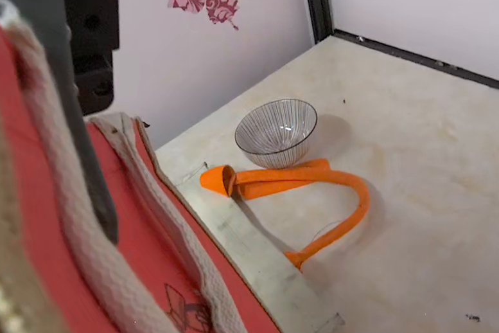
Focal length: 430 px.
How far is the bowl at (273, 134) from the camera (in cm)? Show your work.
Physical size ≈ 10.3 cm
Opposite edges: (241, 120), (310, 142)
Apparent size = √((310 - 241)² + (142 - 120)²) = 72 px
Depth = focal length × physical size / apparent size = 430 × 10.3 / 72 = 61.5 cm
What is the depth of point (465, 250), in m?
0.45
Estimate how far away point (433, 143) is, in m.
0.57
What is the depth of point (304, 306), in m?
0.43
